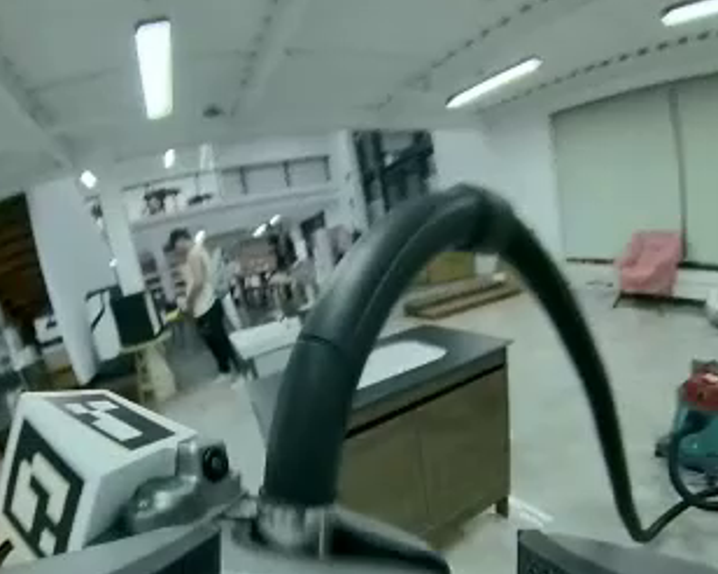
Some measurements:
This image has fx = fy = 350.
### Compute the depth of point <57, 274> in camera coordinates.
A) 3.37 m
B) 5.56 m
A)

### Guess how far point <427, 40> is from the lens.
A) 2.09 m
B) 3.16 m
B)

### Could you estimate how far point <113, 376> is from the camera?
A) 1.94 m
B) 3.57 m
B)

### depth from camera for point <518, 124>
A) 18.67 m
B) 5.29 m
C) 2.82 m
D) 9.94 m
B)

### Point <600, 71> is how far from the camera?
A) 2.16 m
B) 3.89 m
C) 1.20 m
B)

